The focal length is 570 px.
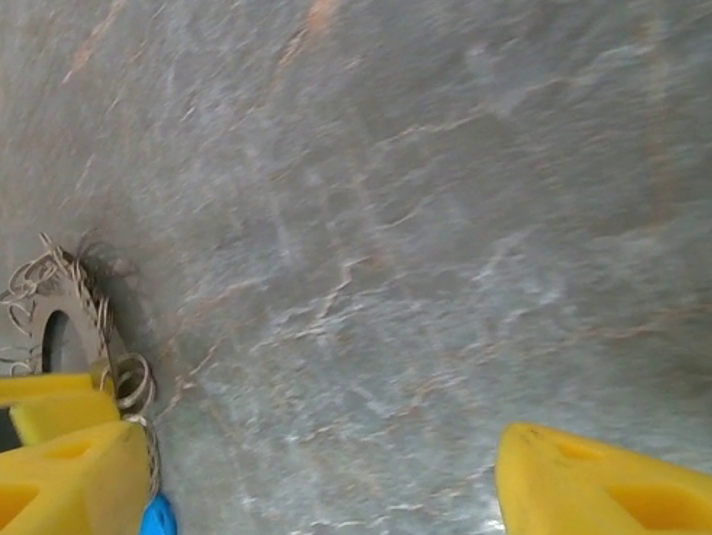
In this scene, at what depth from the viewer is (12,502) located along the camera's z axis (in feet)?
0.229

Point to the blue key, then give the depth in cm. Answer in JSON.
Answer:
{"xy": [155, 531], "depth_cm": 23.9}

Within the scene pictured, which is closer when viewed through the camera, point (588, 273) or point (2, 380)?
point (588, 273)

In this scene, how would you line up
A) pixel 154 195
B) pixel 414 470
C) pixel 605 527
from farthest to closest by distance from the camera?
pixel 154 195, pixel 414 470, pixel 605 527

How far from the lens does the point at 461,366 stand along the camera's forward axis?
13.6 centimetres

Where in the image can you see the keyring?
[54, 312]

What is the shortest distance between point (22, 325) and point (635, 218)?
1.180ft

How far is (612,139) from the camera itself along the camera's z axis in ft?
0.354

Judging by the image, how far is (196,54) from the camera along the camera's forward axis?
0.194 metres

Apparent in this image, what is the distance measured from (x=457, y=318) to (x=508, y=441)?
4.6 centimetres

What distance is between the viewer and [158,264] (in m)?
0.226

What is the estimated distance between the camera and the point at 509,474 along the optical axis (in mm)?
91

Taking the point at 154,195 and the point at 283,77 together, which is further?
the point at 154,195

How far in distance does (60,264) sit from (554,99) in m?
0.253

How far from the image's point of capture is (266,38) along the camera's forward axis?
169 mm

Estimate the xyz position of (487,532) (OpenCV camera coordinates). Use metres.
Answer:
(0.030, 0.061, 0.136)

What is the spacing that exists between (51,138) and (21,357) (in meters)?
0.155

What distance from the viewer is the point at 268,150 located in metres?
0.173

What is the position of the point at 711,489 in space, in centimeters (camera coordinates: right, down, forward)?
(4.3, 2.7, 7.2)
